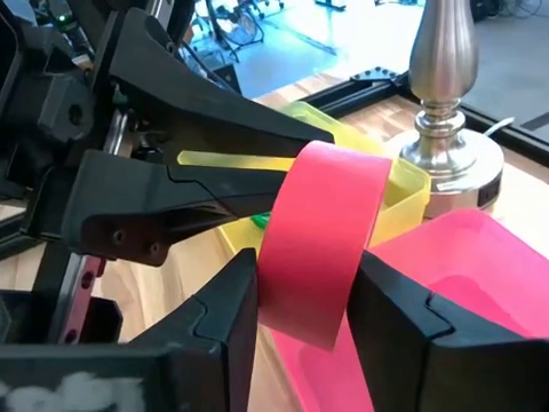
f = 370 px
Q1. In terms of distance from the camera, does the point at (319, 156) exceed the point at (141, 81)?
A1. No

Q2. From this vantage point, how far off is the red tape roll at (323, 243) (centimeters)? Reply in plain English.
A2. The red tape roll at (323, 243) appears at a camera distance of 8.6 cm.

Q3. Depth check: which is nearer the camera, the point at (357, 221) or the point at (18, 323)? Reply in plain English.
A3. From the camera's viewpoint, the closer of the point at (357, 221) and the point at (18, 323) is the point at (357, 221).

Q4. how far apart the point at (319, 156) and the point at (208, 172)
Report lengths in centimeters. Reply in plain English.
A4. The 3D distance between the point at (319, 156) and the point at (208, 172) comes to 3.8 cm.

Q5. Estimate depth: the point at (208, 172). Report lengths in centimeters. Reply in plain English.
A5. The point at (208, 172) appears at a camera distance of 11.6 cm.

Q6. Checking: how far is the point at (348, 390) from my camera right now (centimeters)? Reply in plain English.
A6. The camera is separated from the point at (348, 390) by 27.0 cm.

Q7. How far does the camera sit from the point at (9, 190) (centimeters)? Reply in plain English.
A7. Relative to the camera, the point at (9, 190) sits at a depth of 12.0 cm.

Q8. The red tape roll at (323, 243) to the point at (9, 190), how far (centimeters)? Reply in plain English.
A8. From the red tape roll at (323, 243) to the point at (9, 190) it is 10.4 cm.

